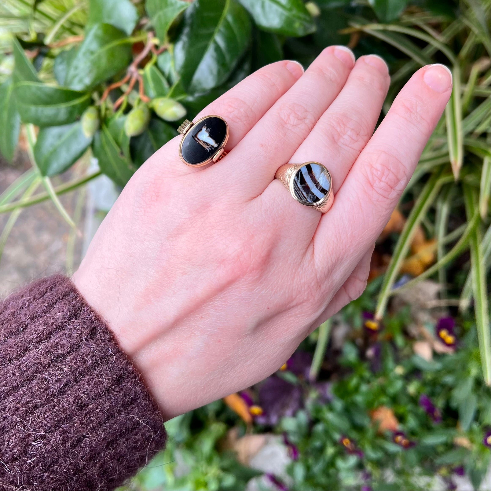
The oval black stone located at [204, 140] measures 1.1 cm across.
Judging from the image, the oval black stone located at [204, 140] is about 1.7 cm long.
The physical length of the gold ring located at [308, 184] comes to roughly 2.0 cm.
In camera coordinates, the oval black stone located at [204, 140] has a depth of 18.1 cm.
